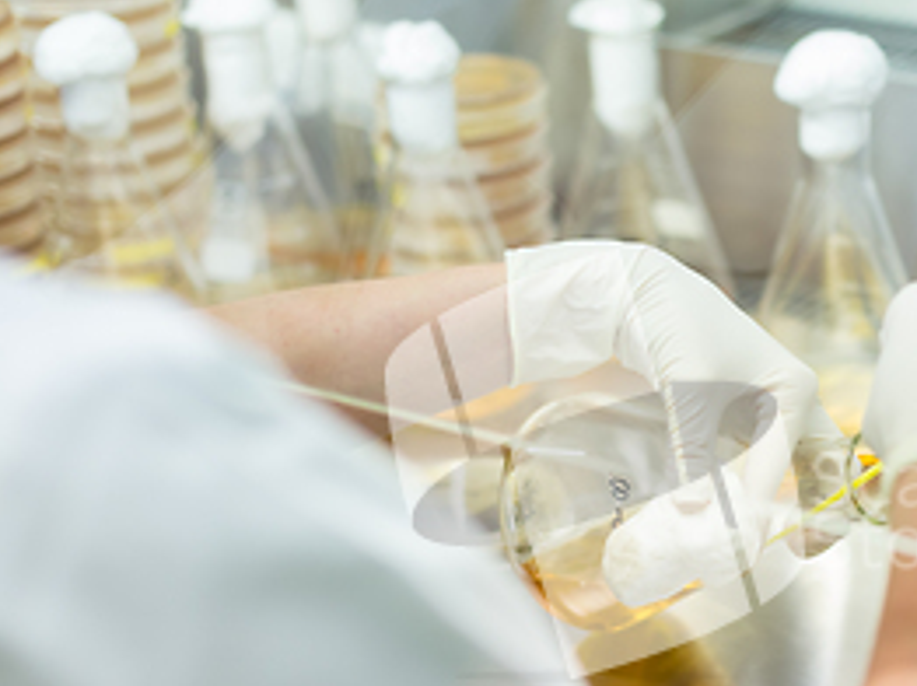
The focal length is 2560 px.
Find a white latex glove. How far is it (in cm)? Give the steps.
Position in the image: (670, 358)
Opposite edges: (582, 243), (750, 565)
Span in the image = √((750 - 582)² + (565 - 243)²) = 363 px
True span ≈ 13.8 cm
Distance from the camera = focal length · true span / span in the image = 2560 · 13.8 / 363 = 97.3 cm
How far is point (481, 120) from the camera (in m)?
1.381
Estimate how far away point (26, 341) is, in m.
0.688
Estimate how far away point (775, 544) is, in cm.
95.0
